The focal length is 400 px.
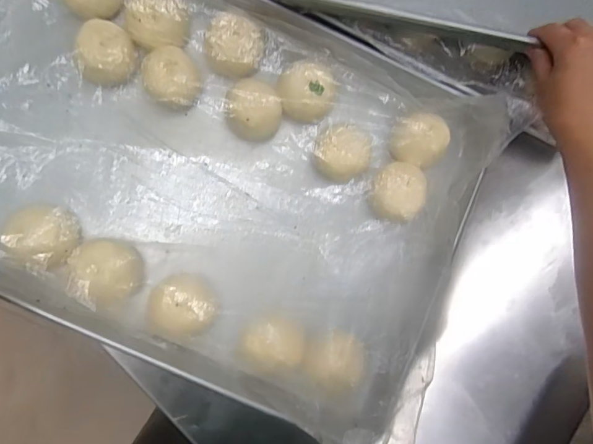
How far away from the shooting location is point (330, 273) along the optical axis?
452 mm

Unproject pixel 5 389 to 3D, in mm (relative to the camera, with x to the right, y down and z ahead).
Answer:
(-883, 508, 1213)

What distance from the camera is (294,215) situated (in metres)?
0.470

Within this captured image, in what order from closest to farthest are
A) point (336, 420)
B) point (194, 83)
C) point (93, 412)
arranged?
point (336, 420) < point (194, 83) < point (93, 412)

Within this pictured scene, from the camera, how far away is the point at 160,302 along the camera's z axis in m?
0.408

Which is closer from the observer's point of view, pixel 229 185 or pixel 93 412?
pixel 229 185

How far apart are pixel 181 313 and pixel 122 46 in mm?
300

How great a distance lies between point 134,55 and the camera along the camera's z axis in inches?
17.49

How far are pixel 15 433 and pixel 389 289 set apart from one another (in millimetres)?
1368

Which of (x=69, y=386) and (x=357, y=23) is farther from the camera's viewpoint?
(x=69, y=386)

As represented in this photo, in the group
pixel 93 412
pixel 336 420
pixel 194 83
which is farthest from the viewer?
pixel 93 412

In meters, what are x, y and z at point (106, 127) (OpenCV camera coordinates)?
(-0.221, -0.110, 0.465)

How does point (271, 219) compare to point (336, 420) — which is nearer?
point (336, 420)

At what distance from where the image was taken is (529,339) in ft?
1.584

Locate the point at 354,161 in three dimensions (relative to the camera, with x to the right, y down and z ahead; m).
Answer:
(0.065, -0.068, 0.452)

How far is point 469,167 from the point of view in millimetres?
458

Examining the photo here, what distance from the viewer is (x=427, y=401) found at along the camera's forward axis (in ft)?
1.605

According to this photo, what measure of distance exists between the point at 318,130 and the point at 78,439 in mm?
1295

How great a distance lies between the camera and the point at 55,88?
1.450 feet

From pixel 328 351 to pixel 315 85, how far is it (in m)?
0.295

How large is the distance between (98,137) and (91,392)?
1.053m

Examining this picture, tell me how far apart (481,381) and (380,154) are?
29.9cm

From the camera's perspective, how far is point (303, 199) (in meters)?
0.468
